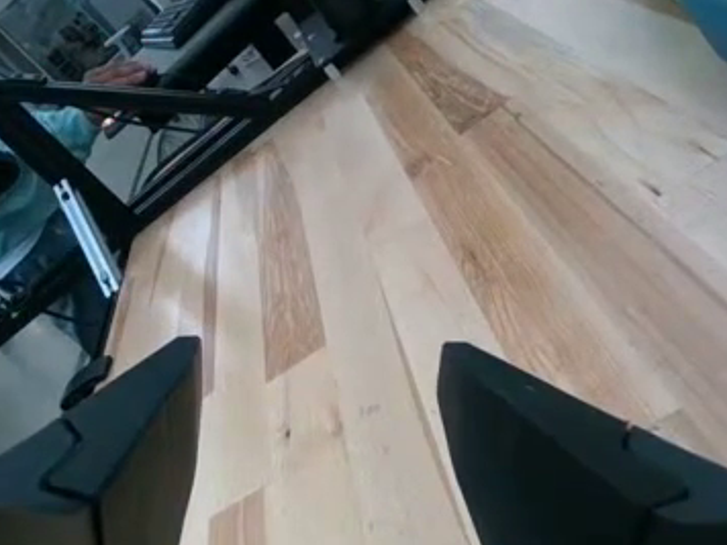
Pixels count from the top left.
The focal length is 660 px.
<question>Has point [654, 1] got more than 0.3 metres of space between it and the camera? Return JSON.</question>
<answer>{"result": true}</answer>
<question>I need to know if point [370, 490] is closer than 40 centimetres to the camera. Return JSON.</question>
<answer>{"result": true}</answer>
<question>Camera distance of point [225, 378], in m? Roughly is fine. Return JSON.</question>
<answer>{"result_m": 0.43}</answer>
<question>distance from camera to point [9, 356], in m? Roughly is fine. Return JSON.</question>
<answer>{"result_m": 3.57}</answer>
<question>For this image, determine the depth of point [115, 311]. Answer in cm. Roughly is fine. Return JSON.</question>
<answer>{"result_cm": 64}</answer>
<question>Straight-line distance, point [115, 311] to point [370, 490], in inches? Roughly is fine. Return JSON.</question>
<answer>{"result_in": 17}</answer>
